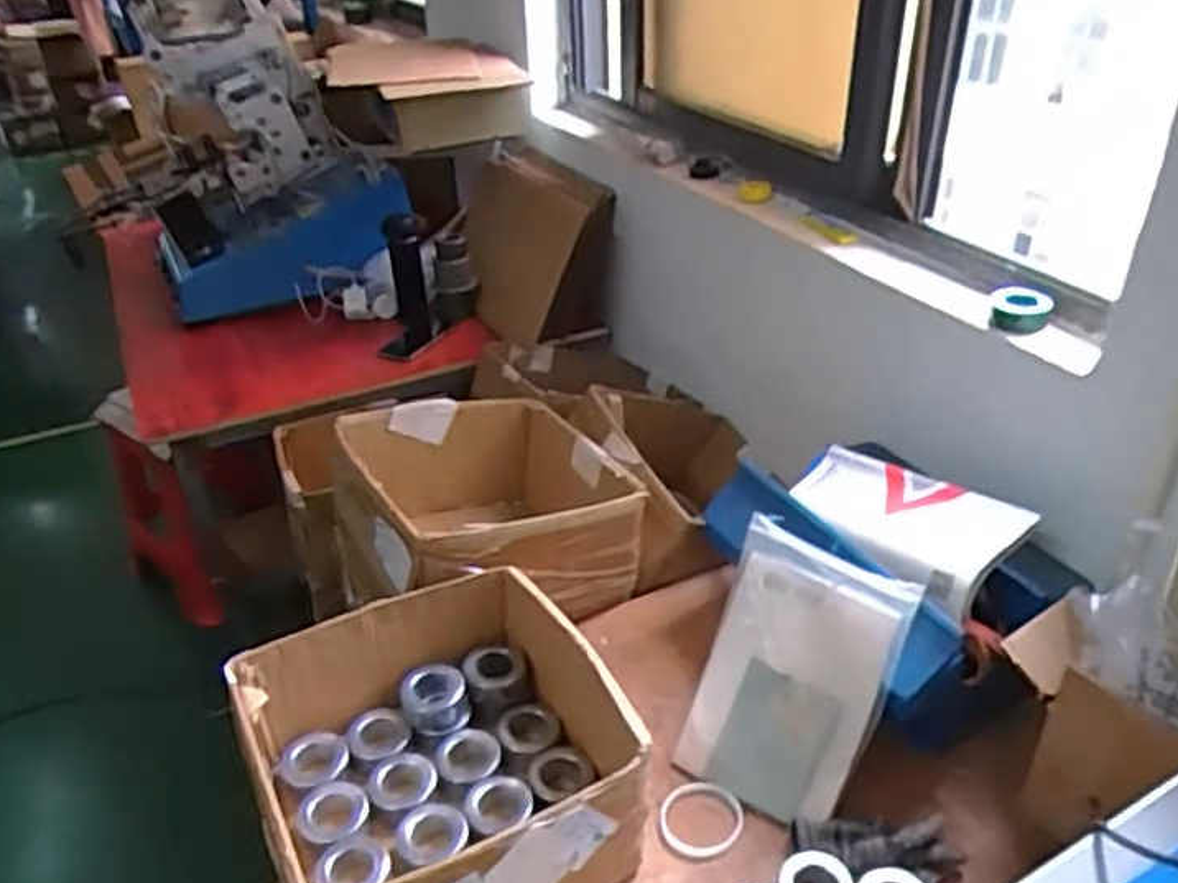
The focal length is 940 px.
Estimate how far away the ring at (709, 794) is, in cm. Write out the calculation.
Opposite edges: (657, 820), (745, 820)
Physical size ≈ 9.2 cm
Apparent size = 745 - 657 = 88 px
Distance = focal length * physical size / apparent size = 940 * 9.2 / 88 = 98.3 cm
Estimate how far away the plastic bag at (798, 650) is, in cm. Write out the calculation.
Opposite edges: (837, 557), (747, 805)
Physical size ≈ 27.7 cm
Apparent size = sqrt((837 - 747)^2 + (805 - 557)^2) = 264 px
Distance = focal length * physical size / apparent size = 940 * 27.7 / 264 = 98.6 cm
